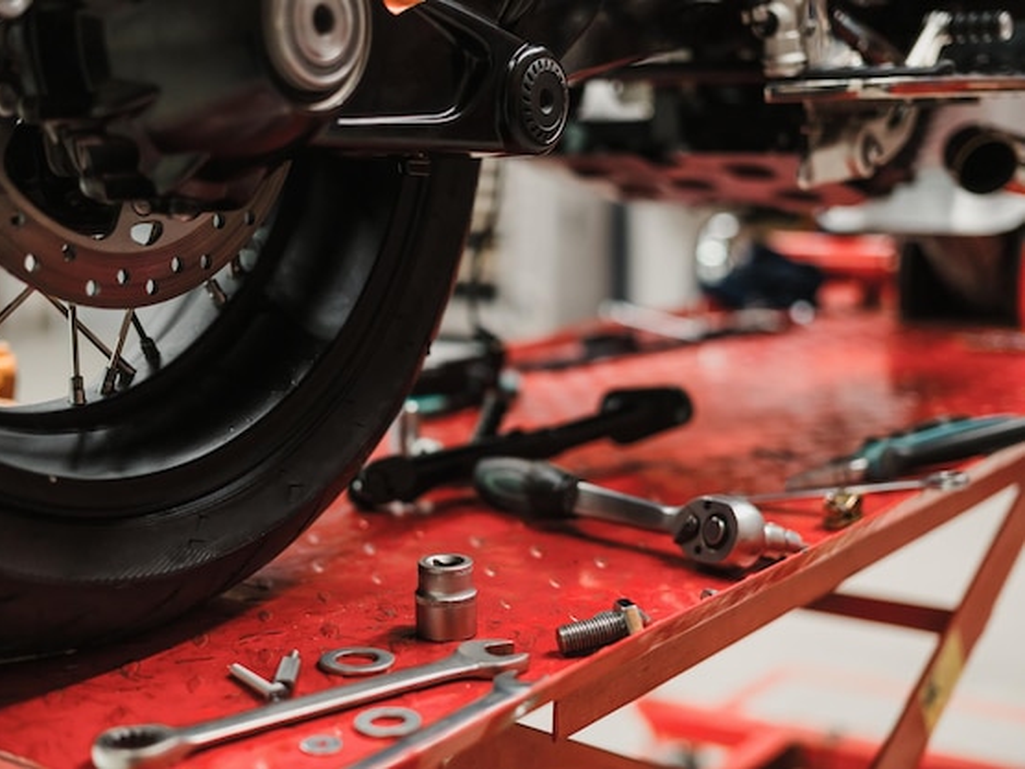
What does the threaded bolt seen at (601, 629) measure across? Something like 1.6 centimetres.
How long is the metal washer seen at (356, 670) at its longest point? It's 3.7 centimetres long.
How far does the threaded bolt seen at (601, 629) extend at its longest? Maybe 4.6 centimetres.
